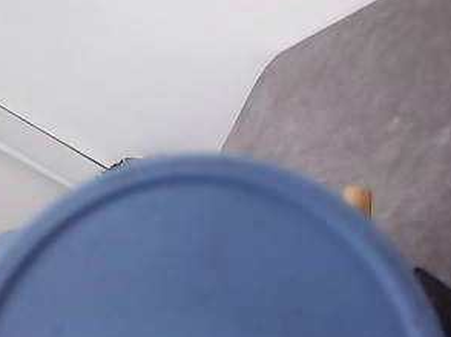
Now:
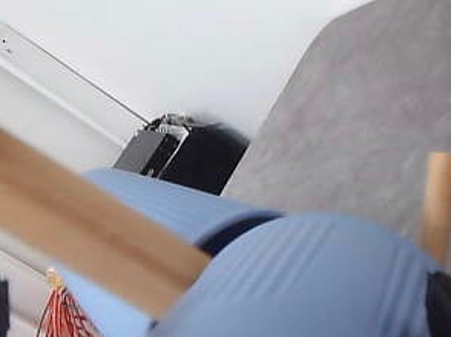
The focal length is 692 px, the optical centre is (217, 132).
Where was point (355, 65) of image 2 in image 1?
[299, 99]
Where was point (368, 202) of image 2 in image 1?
hidden
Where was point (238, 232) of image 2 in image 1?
moved
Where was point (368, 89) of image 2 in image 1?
[313, 122]
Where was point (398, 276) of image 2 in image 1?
moved
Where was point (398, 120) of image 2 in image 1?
[341, 151]
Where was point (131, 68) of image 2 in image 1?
[83, 115]
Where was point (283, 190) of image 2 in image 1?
hidden
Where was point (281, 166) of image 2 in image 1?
hidden
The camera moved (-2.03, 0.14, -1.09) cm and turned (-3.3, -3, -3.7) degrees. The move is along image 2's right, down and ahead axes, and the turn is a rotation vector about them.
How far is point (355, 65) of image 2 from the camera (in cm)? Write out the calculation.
Same point in image 1: (299, 99)
Lens distortion: small
With the camera's turn undone = (299, 99) rotated by (3.3, 3, 3.7) degrees = (340, 65)
Parallax in x = 340 − 355 = -15 px
Pixels from centre = 340 − 217 = 123 px
Depth = (focal length × move right − pixels from centre × move ahead) ÷ parallax = (692 × (-2.03) − 123 × (-1.09)) ÷ (-15) = (-1404.76 − (-134.07)) ÷ (-15) = -1270.69 ÷ (-15) = 84.7 cm
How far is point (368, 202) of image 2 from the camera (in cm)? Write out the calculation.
Same point in image 1: hidden, so can't triangulate
Estimated depth ≈ 62.6 cm
